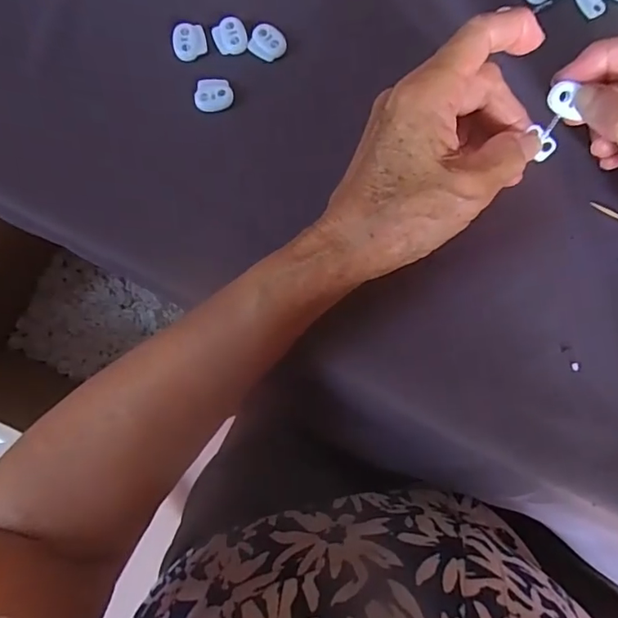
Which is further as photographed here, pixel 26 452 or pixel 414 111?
pixel 26 452

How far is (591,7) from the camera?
0.305 metres

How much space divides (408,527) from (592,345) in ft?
0.493

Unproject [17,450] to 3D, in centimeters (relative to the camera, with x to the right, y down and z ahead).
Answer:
(-14.5, 7.1, 25.6)

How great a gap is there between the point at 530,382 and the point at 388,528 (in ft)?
0.399

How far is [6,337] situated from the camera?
30.90 inches

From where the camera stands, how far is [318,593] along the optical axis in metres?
0.275

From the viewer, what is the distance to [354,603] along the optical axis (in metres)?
0.269

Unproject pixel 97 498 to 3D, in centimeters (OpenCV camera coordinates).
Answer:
(-10.4, 9.3, 25.2)

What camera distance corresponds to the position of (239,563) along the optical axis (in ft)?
1.045

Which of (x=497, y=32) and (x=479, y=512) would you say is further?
(x=479, y=512)

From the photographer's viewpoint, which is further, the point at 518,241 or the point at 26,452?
the point at 518,241

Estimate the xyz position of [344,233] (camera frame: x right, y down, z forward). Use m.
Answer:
(0.016, -0.034, 0.231)

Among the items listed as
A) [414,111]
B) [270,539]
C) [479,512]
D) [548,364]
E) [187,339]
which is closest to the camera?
[414,111]

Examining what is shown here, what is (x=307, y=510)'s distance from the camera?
1.089 ft

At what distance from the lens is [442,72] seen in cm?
22.1

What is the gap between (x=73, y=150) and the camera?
0.327 m

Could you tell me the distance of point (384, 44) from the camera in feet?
1.002

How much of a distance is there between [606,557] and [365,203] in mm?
272

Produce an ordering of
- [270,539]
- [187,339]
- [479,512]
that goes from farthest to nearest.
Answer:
1. [479,512]
2. [270,539]
3. [187,339]

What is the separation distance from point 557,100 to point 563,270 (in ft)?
0.303

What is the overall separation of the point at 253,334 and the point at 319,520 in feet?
0.508

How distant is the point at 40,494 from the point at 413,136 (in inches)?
9.30
